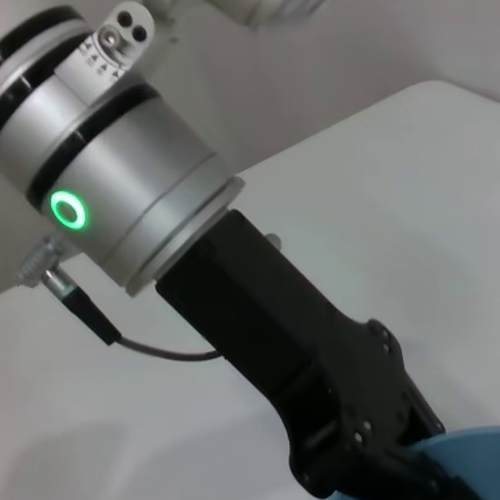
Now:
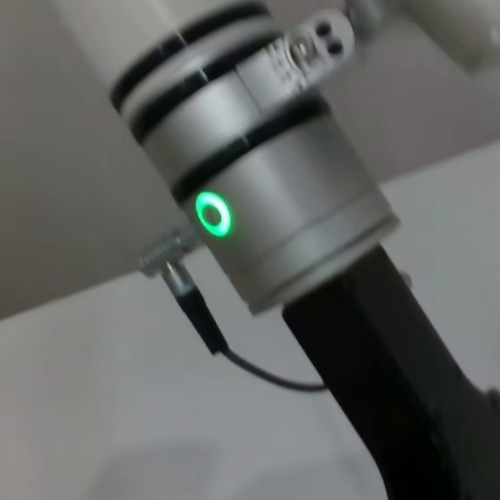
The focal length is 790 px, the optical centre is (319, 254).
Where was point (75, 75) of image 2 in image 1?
out of view
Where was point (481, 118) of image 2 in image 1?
[383, 72]
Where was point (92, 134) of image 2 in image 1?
hidden
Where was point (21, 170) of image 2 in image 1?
out of view
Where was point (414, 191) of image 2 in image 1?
[323, 150]
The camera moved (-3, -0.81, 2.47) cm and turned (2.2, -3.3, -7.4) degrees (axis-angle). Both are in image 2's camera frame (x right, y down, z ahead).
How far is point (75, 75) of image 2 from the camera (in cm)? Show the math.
Same point in image 1: out of view, so can't triangulate
Depth ≈ 111.9 cm
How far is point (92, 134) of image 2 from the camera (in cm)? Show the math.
Same point in image 1: hidden, so can't triangulate
Depth ≈ 117.4 cm
